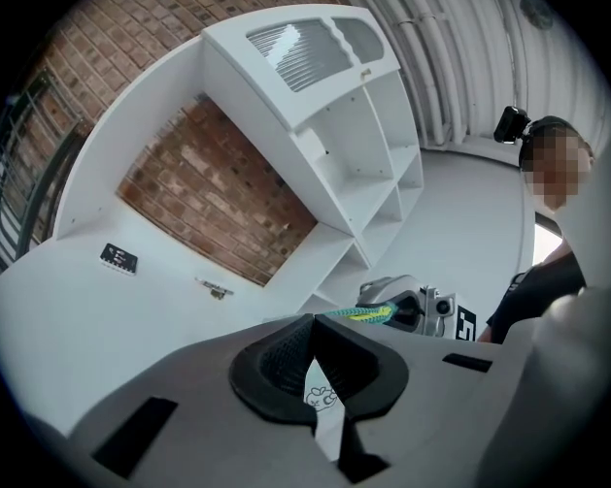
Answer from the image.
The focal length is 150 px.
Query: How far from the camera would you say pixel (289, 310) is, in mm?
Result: 518 mm.
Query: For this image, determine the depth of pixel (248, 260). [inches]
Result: 26.6 in.
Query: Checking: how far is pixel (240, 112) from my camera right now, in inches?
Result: 11.6 in.
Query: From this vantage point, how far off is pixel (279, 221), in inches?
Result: 27.0 in.
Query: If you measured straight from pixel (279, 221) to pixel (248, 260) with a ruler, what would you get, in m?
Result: 0.238 m.
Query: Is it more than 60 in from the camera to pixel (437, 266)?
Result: No.
